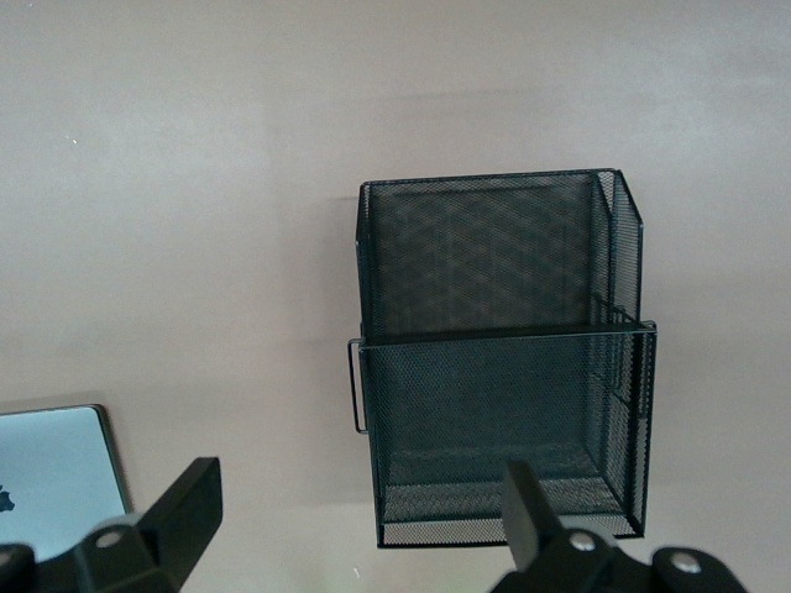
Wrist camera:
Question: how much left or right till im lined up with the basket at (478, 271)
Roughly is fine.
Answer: Something like 10 cm right.

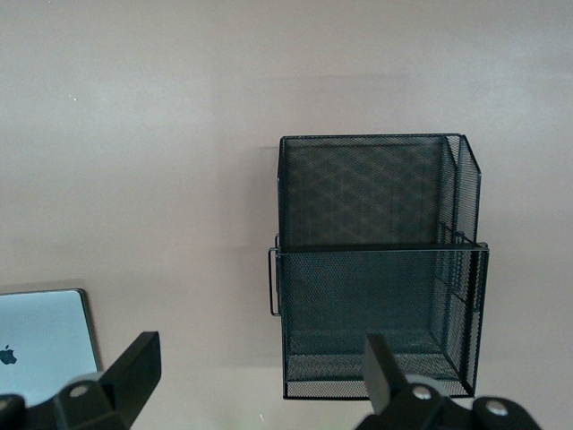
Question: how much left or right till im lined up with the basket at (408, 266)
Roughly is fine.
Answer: Something like 21 cm right.

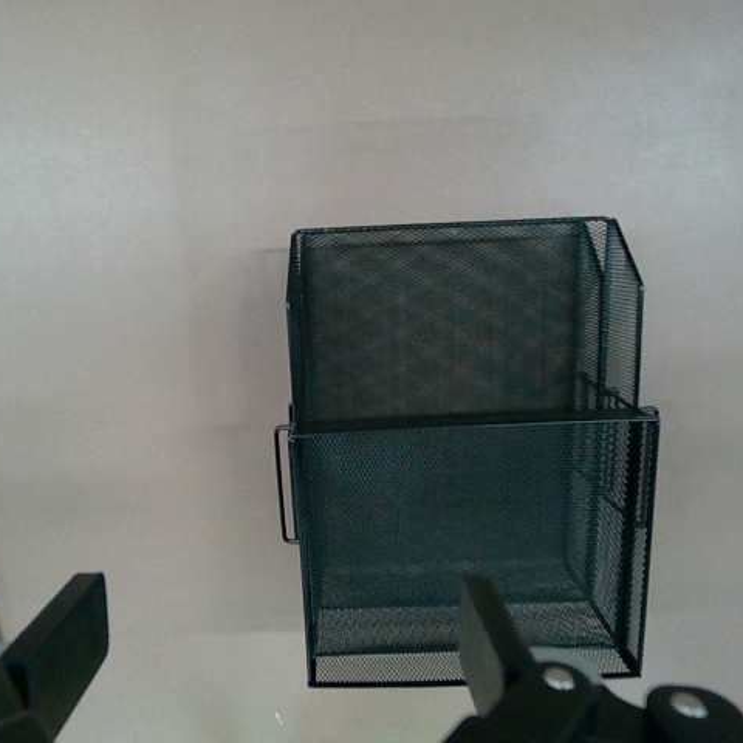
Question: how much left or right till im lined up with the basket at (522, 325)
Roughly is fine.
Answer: Something like 19 cm right.

